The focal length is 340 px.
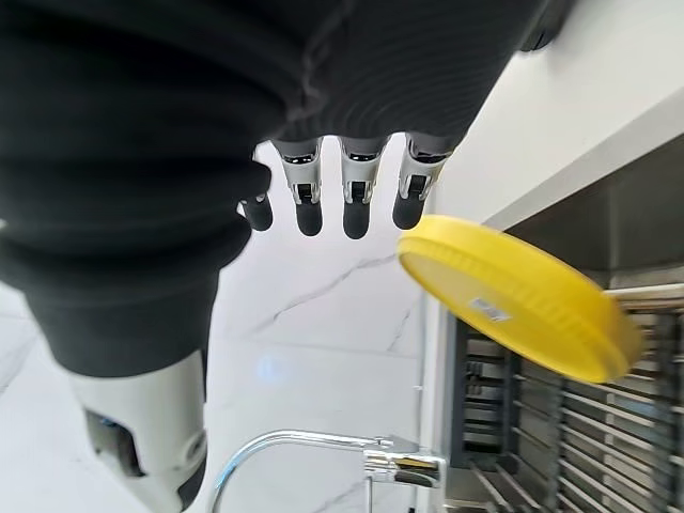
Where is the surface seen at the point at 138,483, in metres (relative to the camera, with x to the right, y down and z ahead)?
(-0.041, 0.046, 0.074)

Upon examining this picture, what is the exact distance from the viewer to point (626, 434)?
23.7 cm

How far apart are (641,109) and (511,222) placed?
134 mm

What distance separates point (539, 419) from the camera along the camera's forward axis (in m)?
0.356

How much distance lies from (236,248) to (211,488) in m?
0.647

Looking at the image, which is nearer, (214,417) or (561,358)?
(561,358)

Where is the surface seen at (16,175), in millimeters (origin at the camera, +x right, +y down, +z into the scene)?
(-37, -12, 40)

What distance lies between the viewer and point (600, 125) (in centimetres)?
20.7

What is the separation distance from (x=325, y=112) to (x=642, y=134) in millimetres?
197

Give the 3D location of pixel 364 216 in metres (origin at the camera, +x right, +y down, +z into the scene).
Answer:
(0.021, -0.031, 0.177)

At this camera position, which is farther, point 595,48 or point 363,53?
point 595,48

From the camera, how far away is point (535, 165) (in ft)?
0.919

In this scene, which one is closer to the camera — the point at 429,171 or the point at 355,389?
the point at 429,171

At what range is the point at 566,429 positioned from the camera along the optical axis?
0.308 metres

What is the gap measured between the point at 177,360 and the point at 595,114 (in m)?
0.276

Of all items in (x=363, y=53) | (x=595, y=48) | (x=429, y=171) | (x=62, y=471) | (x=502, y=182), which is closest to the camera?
(x=363, y=53)

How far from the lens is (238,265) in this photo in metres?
0.588

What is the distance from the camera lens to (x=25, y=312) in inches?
22.53

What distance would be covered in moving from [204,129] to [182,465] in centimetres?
7.0

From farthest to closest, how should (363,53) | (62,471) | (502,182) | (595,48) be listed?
1. (62,471)
2. (502,182)
3. (595,48)
4. (363,53)

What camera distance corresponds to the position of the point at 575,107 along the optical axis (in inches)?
9.22

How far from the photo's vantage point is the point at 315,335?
57.6 centimetres

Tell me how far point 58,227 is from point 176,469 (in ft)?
0.192
